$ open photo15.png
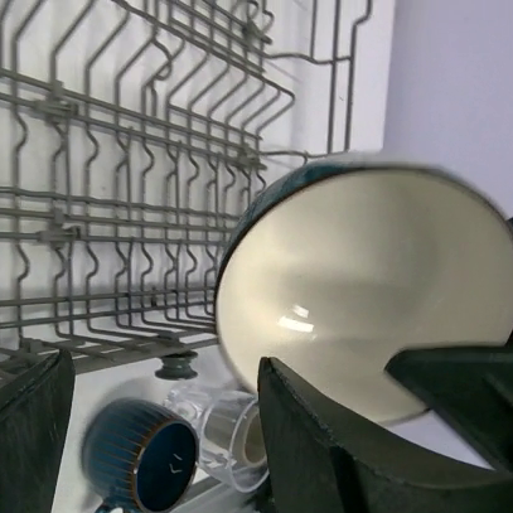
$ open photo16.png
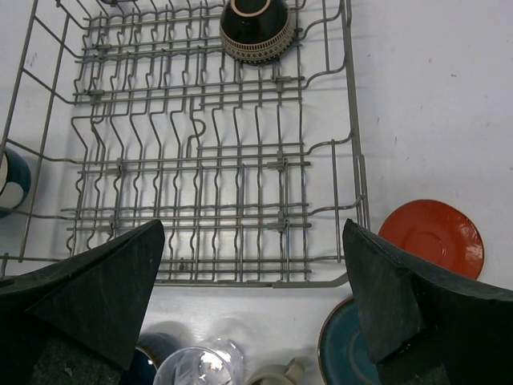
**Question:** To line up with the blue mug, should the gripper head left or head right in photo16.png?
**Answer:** left

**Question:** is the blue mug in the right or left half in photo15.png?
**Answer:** left

